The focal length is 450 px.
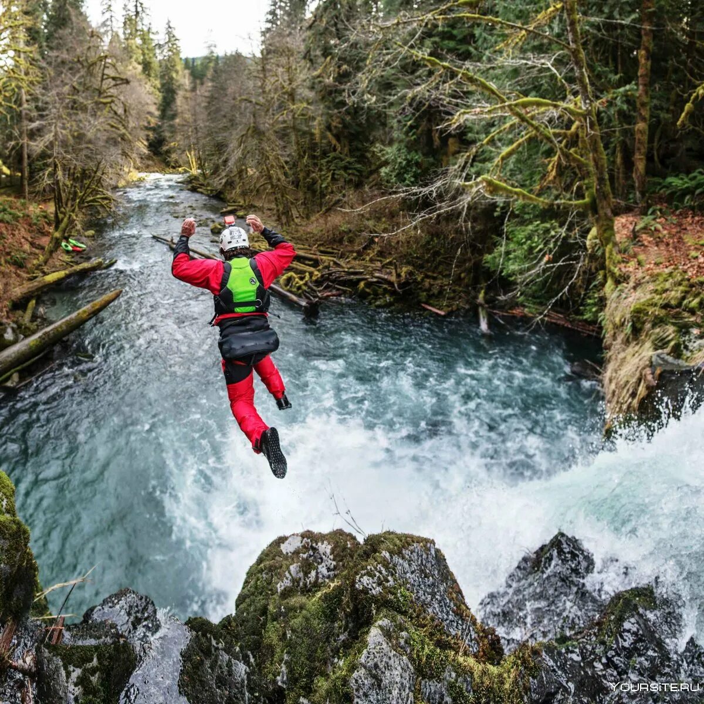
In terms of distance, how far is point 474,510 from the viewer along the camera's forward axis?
683 cm

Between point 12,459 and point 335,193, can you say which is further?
point 335,193

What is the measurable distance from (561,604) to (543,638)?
1.38ft

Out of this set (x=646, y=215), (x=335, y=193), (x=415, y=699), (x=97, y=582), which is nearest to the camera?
(x=415, y=699)

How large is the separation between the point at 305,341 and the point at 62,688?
10.5 meters

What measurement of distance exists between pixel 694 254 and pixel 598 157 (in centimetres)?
239

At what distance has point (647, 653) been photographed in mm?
3385

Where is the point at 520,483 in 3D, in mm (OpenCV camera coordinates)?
(2809, 2193, 7543)

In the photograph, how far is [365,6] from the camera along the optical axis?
20.0 m

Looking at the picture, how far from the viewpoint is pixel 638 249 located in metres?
8.88

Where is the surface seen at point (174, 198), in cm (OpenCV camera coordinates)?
(-1216, -1055, 3103)

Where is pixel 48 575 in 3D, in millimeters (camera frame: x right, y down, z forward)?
(-4303, 3179, 6434)

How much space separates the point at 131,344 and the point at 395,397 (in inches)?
289

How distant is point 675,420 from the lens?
582 cm

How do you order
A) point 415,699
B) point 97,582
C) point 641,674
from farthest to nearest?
point 97,582 → point 641,674 → point 415,699

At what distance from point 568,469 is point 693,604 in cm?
397

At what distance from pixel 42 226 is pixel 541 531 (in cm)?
2133

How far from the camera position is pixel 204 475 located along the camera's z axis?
26.6 feet

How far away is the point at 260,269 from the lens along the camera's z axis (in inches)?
195

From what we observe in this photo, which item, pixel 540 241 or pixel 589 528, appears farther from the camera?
pixel 540 241

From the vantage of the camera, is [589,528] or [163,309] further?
[163,309]

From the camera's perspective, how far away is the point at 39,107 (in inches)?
816

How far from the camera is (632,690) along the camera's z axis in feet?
10.4
